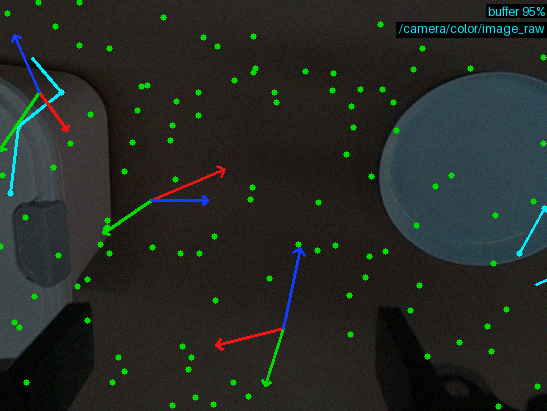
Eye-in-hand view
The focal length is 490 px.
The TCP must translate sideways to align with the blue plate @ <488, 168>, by 21 cm right.
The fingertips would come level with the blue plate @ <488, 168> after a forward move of 28 cm.
